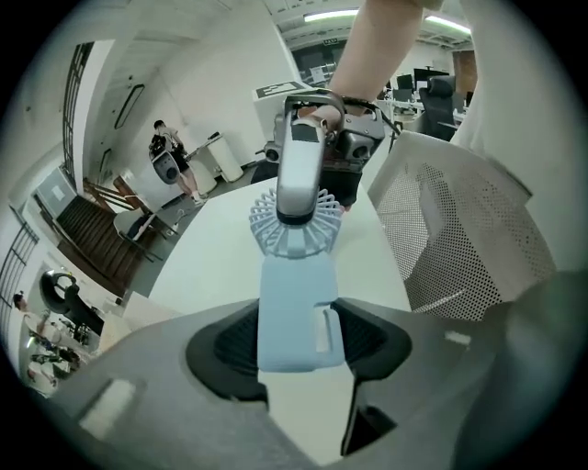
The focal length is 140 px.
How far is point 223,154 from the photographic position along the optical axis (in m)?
1.836

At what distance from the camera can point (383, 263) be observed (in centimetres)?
17.1

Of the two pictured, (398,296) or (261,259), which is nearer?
(398,296)

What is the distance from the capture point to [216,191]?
2.219m

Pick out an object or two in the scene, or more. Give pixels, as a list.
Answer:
- grey mesh chair (458, 229)

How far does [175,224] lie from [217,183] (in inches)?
44.62

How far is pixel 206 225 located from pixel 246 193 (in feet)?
0.573

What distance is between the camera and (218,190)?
7.224 feet

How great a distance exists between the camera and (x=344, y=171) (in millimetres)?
151

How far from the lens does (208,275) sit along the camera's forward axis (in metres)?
0.255

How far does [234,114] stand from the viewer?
166.7 centimetres

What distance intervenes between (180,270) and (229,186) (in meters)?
2.169

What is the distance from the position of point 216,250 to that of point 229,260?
6.5 cm

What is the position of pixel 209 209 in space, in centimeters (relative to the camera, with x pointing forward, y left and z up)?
(47.7, 33.3, 8.0)

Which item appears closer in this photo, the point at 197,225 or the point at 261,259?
the point at 261,259

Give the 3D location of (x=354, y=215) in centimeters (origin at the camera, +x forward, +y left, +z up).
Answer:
(24.4, -10.6, 2.9)

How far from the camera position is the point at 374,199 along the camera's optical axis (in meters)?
0.255

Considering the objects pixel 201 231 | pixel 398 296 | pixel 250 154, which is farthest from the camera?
pixel 250 154
